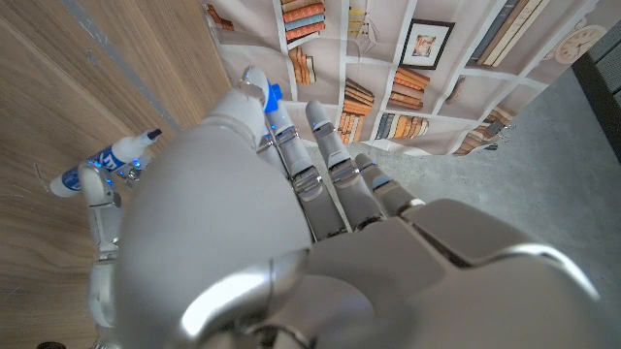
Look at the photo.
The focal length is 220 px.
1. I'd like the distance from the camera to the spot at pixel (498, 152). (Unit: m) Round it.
0.95m
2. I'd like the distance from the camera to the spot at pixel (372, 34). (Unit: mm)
517mm
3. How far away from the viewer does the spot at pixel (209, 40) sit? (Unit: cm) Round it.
56cm
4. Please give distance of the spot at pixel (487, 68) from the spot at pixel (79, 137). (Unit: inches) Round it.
33in
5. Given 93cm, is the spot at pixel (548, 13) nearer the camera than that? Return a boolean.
true
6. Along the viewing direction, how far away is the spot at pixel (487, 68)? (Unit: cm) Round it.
54cm
